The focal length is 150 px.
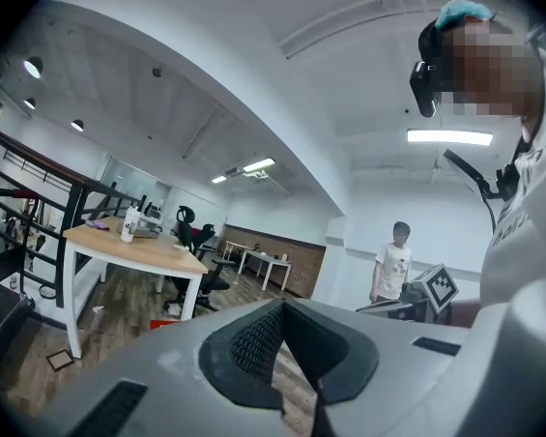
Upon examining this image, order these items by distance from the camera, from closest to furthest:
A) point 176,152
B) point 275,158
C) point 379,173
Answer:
point 379,173
point 275,158
point 176,152

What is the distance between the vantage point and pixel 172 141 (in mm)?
4664

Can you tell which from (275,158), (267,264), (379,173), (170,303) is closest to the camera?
(170,303)

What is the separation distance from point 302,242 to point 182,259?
3.28 meters

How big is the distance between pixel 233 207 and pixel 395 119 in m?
6.34

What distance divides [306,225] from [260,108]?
9.989 feet

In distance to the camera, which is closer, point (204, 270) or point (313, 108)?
point (204, 270)

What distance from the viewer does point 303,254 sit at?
366.0cm

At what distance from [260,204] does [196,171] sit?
3.37 m

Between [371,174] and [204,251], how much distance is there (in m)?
3.65

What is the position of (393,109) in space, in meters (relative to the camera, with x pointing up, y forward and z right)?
(1.726, 1.562, 1.823)

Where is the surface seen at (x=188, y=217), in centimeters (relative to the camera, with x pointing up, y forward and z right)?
(2.1, 134.8, -82.9)

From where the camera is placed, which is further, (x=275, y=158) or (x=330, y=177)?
(x=275, y=158)

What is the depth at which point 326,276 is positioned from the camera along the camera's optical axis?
288.1cm

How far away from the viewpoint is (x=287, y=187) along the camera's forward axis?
4857 millimetres

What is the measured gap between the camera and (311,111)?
76.06 inches

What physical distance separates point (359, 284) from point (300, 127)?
2.98 meters

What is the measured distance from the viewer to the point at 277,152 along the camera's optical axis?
1.76 meters

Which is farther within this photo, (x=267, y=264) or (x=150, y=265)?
(x=267, y=264)

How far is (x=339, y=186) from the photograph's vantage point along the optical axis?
2.66 m

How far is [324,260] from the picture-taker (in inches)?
120.38

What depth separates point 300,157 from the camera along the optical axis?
1.78m

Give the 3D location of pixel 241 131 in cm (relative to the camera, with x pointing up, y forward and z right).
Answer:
(219.9, 343.0, -82.0)
